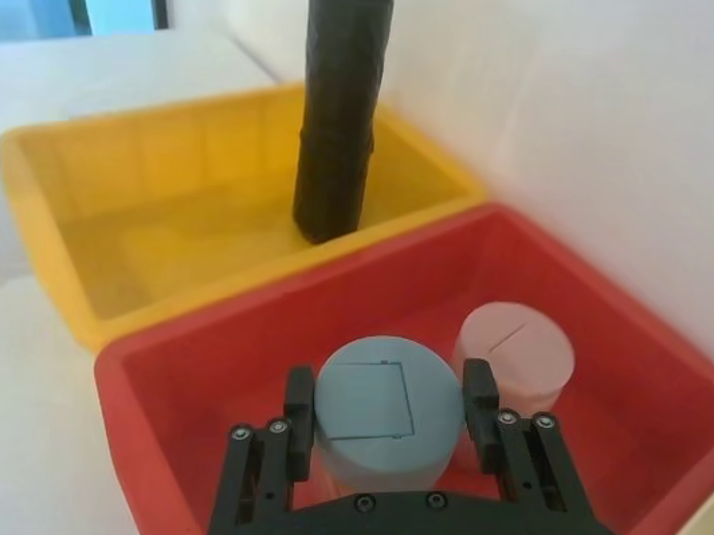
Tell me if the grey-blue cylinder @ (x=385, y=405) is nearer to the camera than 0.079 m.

Nope.

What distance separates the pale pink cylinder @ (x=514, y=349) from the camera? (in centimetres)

21.9 cm.

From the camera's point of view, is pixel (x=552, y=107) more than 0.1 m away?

Yep.

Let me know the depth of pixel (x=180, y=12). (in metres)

0.731 m.

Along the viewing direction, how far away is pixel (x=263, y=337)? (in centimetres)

25.3 cm.

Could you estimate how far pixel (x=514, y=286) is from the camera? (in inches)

12.4 in.

